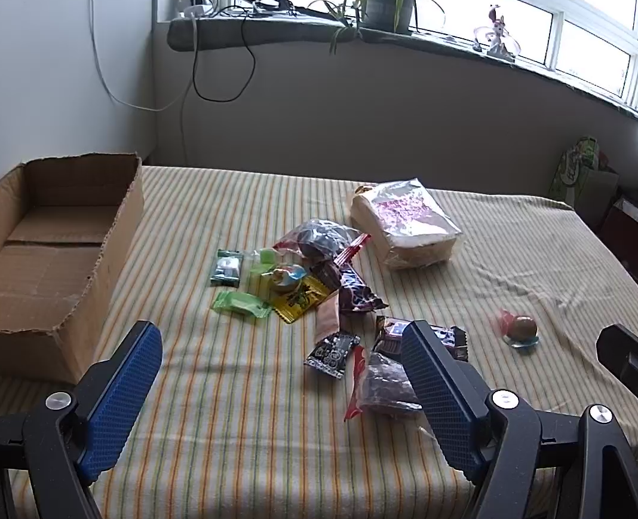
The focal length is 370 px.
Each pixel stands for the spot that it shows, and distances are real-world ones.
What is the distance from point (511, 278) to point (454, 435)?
0.331m

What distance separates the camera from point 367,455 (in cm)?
20.0

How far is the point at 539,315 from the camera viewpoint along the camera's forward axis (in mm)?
312

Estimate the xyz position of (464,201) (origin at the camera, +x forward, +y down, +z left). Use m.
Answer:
(0.480, -0.077, -0.204)

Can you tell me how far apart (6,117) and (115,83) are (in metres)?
0.307

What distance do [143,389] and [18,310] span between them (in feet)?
0.769

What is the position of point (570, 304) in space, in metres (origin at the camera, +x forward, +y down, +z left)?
(0.328, 0.054, -0.272)

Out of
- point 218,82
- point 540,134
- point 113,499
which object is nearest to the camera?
point 113,499

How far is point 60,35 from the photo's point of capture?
13.36 inches

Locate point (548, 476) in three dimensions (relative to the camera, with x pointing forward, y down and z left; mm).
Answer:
(187, 154, -163)

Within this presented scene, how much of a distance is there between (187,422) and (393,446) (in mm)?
127

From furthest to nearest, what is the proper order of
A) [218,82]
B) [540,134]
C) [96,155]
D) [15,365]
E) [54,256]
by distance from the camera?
[540,134], [218,82], [96,155], [54,256], [15,365]

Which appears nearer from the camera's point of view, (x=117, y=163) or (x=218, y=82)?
(x=117, y=163)

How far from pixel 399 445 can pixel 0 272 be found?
367 mm

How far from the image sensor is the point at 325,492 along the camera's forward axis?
0.177 metres

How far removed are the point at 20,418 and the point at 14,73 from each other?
1.417 feet

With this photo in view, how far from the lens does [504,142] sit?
828 millimetres

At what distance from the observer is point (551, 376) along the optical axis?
0.836 ft

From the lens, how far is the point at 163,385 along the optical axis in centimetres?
21.4

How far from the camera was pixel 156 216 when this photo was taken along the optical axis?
36.7 centimetres

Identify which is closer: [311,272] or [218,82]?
[311,272]

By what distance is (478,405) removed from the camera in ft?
0.247

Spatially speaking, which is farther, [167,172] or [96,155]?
[167,172]
